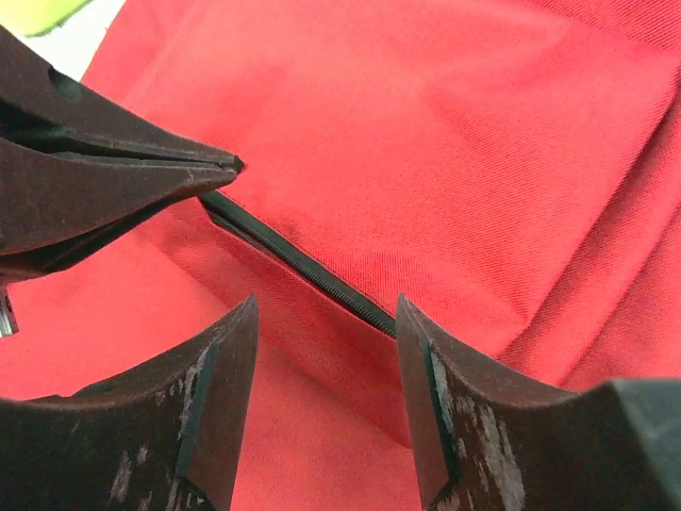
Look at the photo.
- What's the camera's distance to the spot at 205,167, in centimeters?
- ~15.2 centimeters
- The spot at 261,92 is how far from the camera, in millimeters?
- ~213 millimeters
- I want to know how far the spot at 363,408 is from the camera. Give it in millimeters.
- ~186 millimeters
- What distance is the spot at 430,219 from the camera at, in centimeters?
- ~18.1 centimeters
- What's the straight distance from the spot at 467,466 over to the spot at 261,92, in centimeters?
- ~19.8 centimeters
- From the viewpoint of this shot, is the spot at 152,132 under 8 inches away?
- yep
